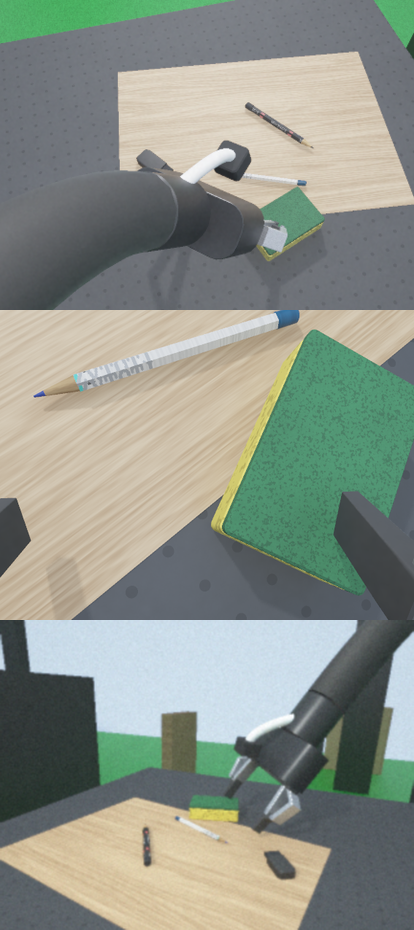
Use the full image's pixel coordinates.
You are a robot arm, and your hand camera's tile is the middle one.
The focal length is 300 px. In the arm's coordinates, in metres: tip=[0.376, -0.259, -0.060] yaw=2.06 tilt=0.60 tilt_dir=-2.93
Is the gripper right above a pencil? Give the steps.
Pencil: pixel (172, 352)
Where the gripper would land if lowered straight down: (175, 516)
Error right in the picture ~ -0.001 m
Error up in the picture ~ 0.068 m
Picture right, in the arm's axes = (cos(yaw), sin(yaw)) = (cos(2.06), sin(2.06)) = (-0.470, 0.883)
Picture up, in the arm's axes = (-sin(yaw), cos(yaw)) = (-0.883, -0.470)
Move = error right * picture right + error up * picture up = -0.001 * (-0.470, 0.883) + 0.068 * (-0.883, -0.470) = (-0.060, -0.033) m
New position = tip + move = (0.376, -0.259) + (-0.060, -0.033) = (0.316, -0.292) m
Length of the move = sqrt((-0.060)**2 + (-0.033)**2) = 0.068 m
Lined up (within 0.02 m)? 0.068 >= 0.02, so no
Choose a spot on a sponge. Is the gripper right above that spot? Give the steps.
Sponge: pixel (320, 456)
Where the gripper would land if lowered straight down: (175, 516)
Error right in the picture ~ 0.052 m
Error up in the picture ~ 0.020 m
Picture right, in the arm's axes = (cos(yaw), sin(yaw)) = (cos(2.06), sin(2.06)) = (-0.470, 0.883)
Picture up, in the arm's axes = (-sin(yaw), cos(yaw)) = (-0.883, -0.470)
Move = error right * picture right + error up * picture up = 0.052 * (-0.470, 0.883) + 0.020 * (-0.883, -0.470) = (-0.042, 0.037) m
New position = tip + move = (0.376, -0.259) + (-0.042, 0.037) = (0.334, -0.222) m
Length of the move = sqrt((-0.042)**2 + 0.037**2) = 0.056 m
Lined up (within 0.02 m)? 0.056 >= 0.02, so no
